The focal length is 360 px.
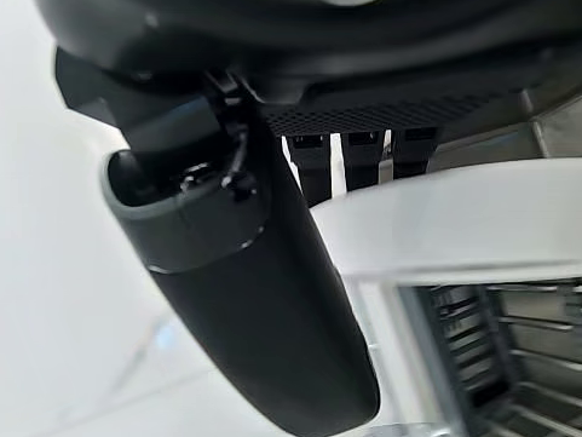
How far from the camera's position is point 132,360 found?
38.0cm

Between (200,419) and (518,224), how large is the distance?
38.4 centimetres

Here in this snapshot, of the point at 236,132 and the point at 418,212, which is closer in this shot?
the point at 236,132

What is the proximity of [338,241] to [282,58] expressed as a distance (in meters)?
0.09

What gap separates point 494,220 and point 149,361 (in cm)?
37.8

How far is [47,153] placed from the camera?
39.9cm

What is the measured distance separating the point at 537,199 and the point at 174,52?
0.10m

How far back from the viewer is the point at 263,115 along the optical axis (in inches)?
2.41

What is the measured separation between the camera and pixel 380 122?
73 mm

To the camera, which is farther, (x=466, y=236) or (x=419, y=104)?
(x=466, y=236)

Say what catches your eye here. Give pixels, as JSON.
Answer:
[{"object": "plate", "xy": [496, 219]}]

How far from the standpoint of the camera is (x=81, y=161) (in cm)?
40.1

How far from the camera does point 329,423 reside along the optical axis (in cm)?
7.3

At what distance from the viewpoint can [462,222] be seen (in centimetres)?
10.4

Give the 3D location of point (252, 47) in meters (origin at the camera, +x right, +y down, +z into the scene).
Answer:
(-0.005, -0.021, 0.046)

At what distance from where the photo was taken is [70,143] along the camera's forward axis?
0.40 metres

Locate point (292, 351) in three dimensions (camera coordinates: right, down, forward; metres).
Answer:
(0.000, 0.023, 0.063)

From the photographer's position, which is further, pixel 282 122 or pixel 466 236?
pixel 466 236
